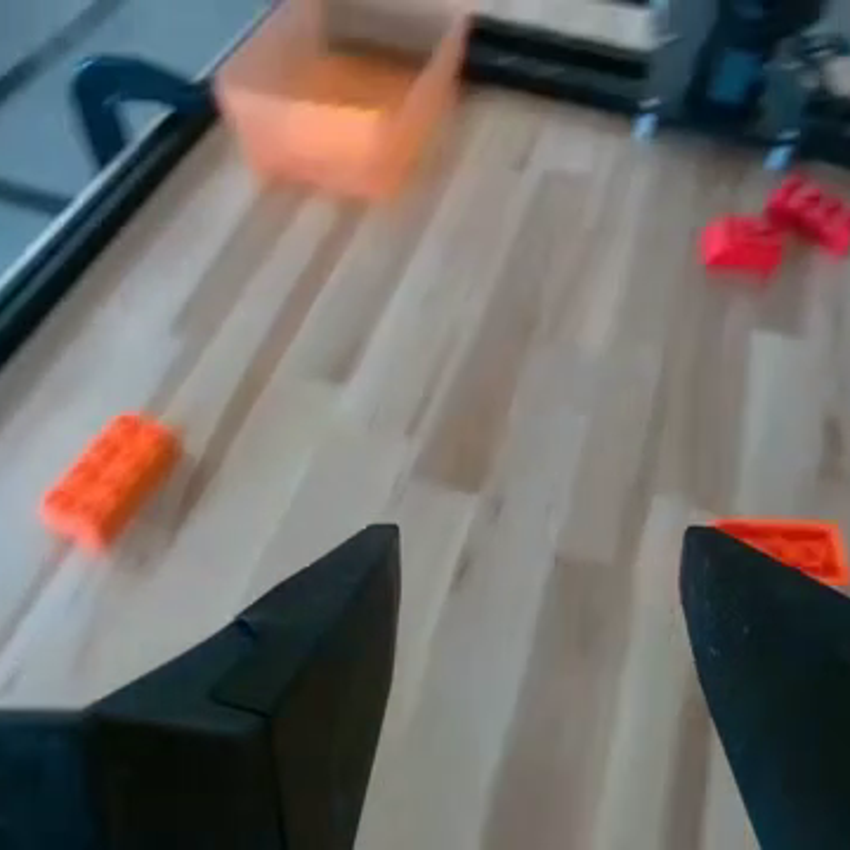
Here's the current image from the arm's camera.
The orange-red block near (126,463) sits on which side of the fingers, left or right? left
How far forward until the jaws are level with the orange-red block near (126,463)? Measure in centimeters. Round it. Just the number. 25
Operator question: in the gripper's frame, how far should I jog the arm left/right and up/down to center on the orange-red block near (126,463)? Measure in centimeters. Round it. left 18, down 9
